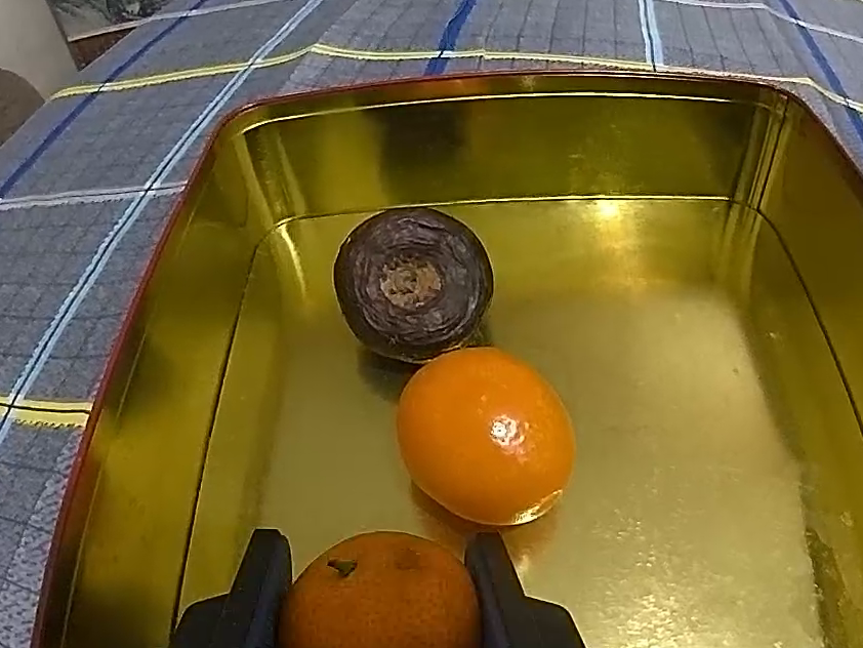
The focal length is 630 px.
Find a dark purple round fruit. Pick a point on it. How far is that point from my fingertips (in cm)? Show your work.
Where the fingertips would meet: pixel (372, 548), depth ≈ 13.1 cm
Dark purple round fruit: pixel (413, 280), depth ≈ 15.2 cm
Forward = object depth - fingertip depth = 15.2 - 13.1 = 2.1 cm
Right of the fingertips ≈ 1.0 cm
Down from the fingertips ≈ -6.0 cm
Total distance = sqrt(forward^2 + right^2 + down^2) = sqrt(2.1^2 + 1.0^2 + (-6.0)^2) = 6.4 cm
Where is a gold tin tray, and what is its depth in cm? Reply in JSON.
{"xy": [794, 502], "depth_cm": 12.5}
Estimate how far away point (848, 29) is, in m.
0.269
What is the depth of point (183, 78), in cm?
30.6
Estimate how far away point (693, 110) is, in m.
0.157
